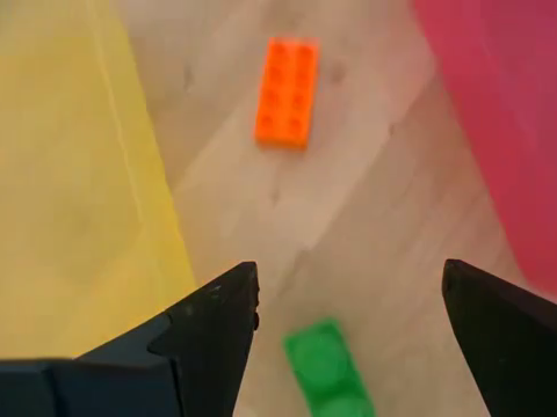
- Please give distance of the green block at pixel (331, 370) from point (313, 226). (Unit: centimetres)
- Around 8.3 cm.
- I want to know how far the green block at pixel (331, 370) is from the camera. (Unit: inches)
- Around 6.9 in.
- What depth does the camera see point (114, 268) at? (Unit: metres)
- Around 0.235 m.
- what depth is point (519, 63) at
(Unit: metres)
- Around 0.232 m.
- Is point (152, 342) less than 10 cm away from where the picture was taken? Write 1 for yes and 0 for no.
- 1
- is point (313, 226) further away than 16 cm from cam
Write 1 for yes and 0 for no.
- 1
